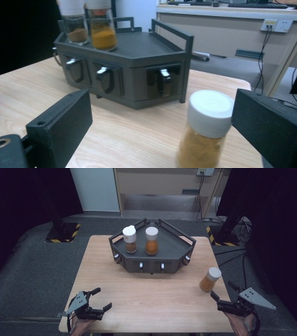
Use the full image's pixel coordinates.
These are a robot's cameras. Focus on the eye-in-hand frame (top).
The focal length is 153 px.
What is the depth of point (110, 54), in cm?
32.3
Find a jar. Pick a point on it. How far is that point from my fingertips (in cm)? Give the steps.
Where the fingertips would meet: at (160, 92), depth ≈ 11.2 cm
Jar: at (204, 129), depth ≈ 17.8 cm
Ahead = object depth - fingertip depth = 17.8 - 11.2 = 6.6 cm
Right of the fingertips ≈ 5.8 cm
Down from the fingertips ≈ 4.6 cm
Distance = √(ahead² + right² + down²) = √(6.6² + 5.8² + 4.6²) = 9.9 cm
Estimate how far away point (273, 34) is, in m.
1.23
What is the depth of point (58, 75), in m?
0.53
